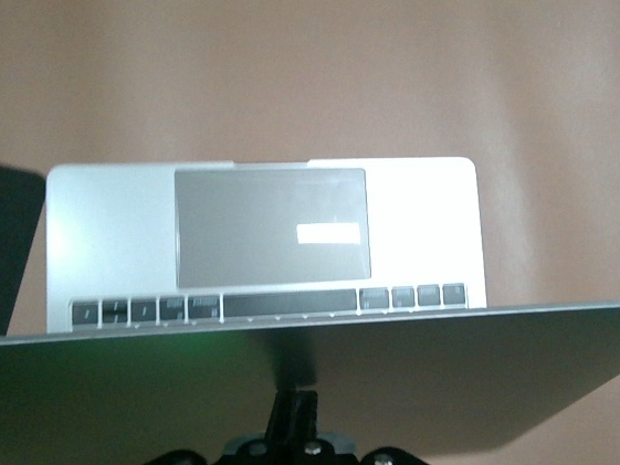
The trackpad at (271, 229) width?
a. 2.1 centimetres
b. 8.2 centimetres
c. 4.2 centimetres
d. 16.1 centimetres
b.
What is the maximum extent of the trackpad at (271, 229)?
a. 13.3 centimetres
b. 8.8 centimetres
a.
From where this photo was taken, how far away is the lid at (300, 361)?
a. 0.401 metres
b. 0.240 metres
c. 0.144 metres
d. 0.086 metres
c.
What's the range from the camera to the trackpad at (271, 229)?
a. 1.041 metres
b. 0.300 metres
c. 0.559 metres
b.
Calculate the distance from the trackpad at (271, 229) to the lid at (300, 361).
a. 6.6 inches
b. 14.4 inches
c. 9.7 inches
a.
